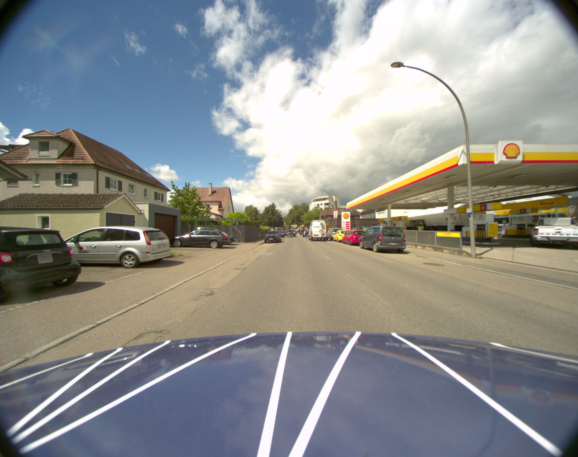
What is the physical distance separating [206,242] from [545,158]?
849 inches

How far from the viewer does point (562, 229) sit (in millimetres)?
11593

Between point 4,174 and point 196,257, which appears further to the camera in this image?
point 196,257

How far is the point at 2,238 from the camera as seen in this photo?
421cm

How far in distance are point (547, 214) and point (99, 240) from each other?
120 ft

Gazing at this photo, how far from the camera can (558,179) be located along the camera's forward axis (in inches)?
606

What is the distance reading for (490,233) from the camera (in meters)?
13.9

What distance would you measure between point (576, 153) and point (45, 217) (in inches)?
1164

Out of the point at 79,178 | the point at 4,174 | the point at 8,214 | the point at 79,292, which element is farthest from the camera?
the point at 79,178

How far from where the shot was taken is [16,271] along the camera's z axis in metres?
4.19

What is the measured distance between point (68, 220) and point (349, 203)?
31870 mm

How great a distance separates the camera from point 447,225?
1994 cm

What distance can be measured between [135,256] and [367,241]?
1330 cm

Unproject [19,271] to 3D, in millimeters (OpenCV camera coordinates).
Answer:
(-5622, 836, 4217)

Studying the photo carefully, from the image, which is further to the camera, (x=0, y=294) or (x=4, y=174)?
(x=4, y=174)

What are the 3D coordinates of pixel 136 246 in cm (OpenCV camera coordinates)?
(-575, 61, 761)

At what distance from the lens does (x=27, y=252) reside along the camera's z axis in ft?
15.3

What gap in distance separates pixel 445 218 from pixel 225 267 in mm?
21282

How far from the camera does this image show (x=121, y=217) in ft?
42.3

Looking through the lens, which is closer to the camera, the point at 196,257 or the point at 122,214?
the point at 196,257

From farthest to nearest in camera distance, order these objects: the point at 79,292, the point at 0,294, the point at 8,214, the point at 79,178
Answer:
the point at 79,178 > the point at 8,214 > the point at 79,292 > the point at 0,294

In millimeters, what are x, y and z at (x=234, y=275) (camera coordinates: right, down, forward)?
(-2099, 1693, 7698)

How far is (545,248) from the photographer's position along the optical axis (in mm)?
13132
